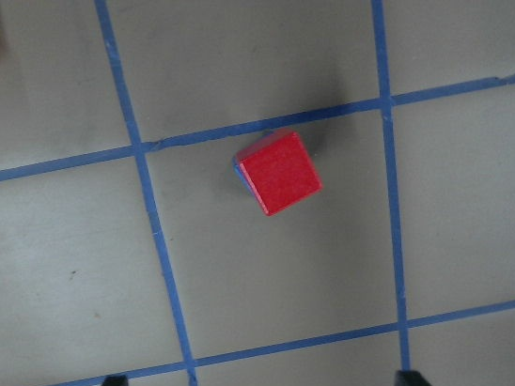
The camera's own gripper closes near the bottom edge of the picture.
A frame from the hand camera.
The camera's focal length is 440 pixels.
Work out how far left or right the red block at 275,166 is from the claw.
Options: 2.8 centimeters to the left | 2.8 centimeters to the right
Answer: 2.8 centimeters to the right
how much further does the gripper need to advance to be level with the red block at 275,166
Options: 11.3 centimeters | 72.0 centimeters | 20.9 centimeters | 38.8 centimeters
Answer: 20.9 centimeters
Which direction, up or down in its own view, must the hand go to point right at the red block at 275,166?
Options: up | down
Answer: up
